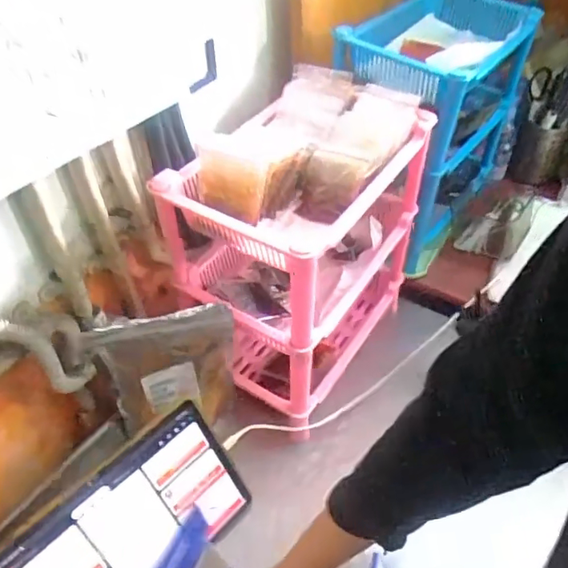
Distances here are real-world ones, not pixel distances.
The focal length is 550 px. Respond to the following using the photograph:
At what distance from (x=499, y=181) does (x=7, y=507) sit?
35.87 inches

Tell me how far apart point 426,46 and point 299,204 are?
1.313ft

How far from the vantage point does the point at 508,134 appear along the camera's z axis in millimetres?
952

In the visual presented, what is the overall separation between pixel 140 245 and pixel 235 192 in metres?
0.160

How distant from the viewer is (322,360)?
799 millimetres

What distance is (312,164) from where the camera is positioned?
1.972 feet

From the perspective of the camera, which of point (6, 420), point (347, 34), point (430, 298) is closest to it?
point (6, 420)

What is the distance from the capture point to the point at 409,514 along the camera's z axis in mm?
464

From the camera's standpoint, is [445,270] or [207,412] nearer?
[207,412]

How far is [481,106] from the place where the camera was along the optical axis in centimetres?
84.5

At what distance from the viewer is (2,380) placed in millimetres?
577

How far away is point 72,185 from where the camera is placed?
530 mm

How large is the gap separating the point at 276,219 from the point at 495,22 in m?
0.538

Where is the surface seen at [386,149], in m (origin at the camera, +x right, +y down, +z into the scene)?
(0.115, -0.151, 0.607)

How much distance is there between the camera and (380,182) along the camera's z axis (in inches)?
22.81

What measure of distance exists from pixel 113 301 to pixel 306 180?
264 millimetres

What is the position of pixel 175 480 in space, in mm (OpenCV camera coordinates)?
(-122, 221, 618)

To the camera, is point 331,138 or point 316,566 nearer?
point 316,566

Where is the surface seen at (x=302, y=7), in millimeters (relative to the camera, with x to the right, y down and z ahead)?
(25, -361, 719)

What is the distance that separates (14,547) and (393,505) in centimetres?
35.8

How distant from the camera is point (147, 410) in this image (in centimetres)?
67.6

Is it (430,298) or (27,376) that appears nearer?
(27,376)

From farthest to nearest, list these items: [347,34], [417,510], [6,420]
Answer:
[347,34] > [6,420] > [417,510]
